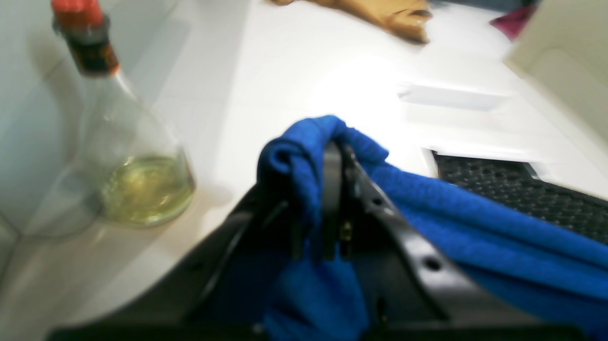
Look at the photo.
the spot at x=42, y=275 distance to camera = 28.1 cm.
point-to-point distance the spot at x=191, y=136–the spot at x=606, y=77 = 80.6 cm.
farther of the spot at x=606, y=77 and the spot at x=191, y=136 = The spot at x=606, y=77.
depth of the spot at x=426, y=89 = 55.3 cm.
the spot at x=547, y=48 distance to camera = 64.5 cm.
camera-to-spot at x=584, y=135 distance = 55.8 cm.
